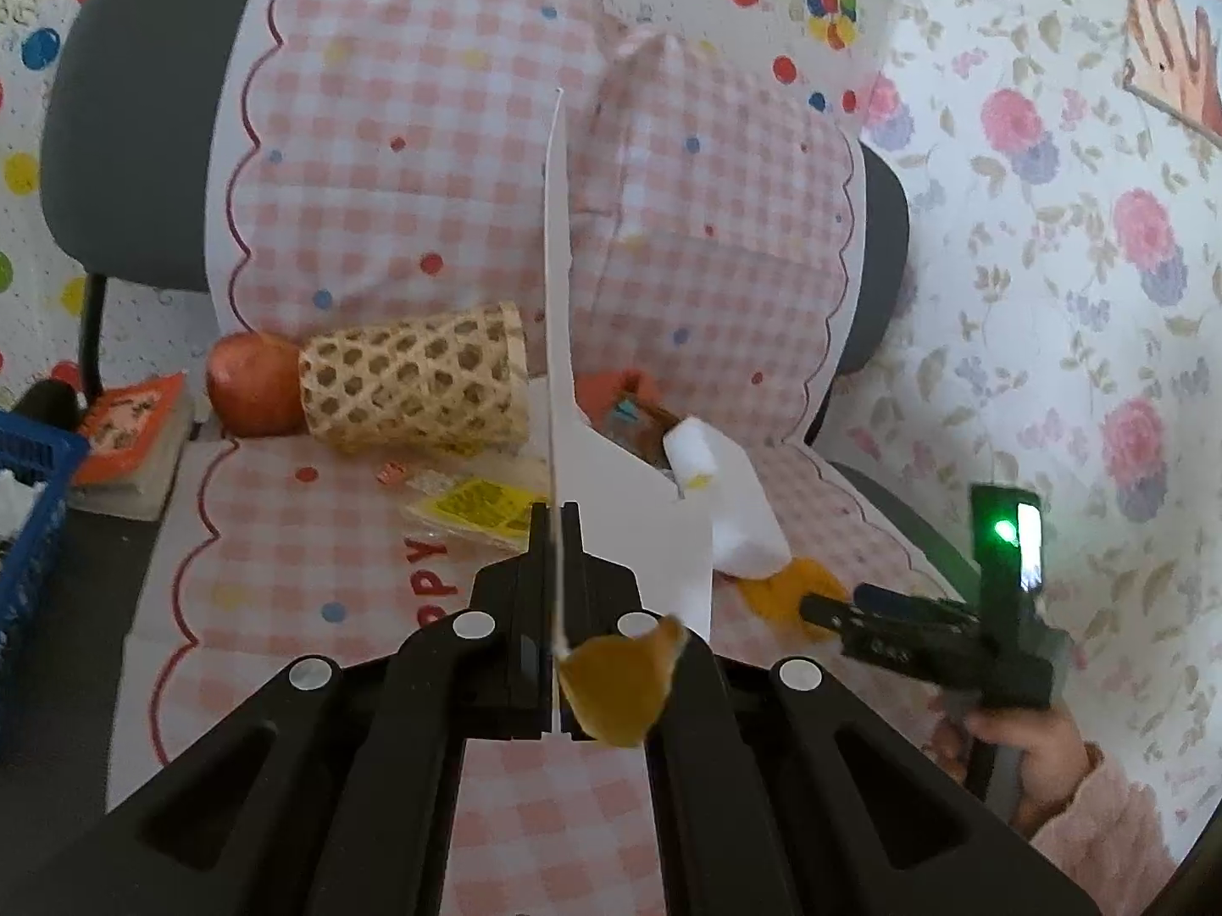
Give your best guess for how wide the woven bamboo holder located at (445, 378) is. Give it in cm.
7.3 centimetres
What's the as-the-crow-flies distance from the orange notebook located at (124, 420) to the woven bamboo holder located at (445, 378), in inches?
8.0 inches
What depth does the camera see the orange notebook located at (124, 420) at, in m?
0.236 metres
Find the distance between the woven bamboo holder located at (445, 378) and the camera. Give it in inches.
11.3 inches
